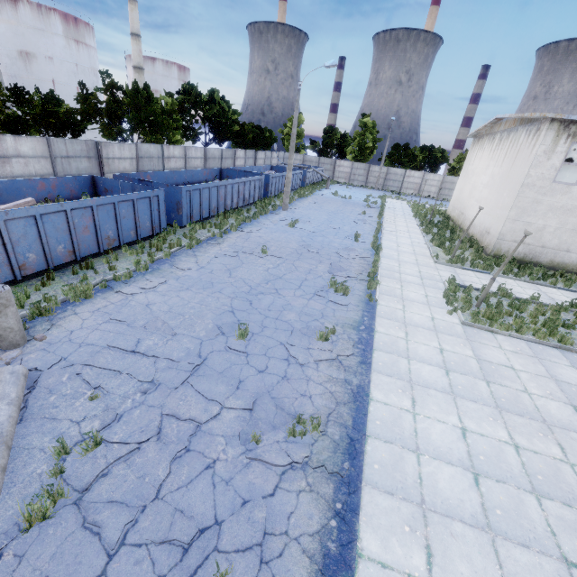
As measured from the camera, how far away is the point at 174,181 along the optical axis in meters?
20.8

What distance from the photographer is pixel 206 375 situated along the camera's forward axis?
6.61m

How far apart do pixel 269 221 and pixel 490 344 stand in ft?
49.3

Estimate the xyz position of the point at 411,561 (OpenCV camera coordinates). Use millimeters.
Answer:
(1725, 3822, 4043)

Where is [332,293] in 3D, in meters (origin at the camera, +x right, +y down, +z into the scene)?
(1.71, 0.19, 11.30)

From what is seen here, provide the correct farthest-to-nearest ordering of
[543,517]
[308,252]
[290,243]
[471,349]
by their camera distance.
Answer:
[290,243]
[308,252]
[471,349]
[543,517]

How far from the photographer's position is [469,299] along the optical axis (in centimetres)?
1169

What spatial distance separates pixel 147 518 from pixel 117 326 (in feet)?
16.7

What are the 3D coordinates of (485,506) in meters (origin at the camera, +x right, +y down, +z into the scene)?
(3.30, 3.65, 4.83)

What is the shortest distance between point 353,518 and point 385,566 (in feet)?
2.09

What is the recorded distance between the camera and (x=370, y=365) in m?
7.70

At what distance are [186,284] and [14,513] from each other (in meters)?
7.27

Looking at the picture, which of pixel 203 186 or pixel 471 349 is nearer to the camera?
pixel 471 349

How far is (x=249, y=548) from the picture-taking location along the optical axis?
390 cm

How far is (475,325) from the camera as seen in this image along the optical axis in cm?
1023

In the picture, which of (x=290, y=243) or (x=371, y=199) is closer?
(x=290, y=243)

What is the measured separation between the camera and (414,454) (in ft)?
18.1

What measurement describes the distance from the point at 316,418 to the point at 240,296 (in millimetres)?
5610

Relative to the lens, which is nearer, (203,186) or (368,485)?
(368,485)

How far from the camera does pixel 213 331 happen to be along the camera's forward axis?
812 centimetres

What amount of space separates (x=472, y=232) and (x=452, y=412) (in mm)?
20902

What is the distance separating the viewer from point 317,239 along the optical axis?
58.4 ft

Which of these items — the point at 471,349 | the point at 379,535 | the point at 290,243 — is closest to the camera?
the point at 379,535
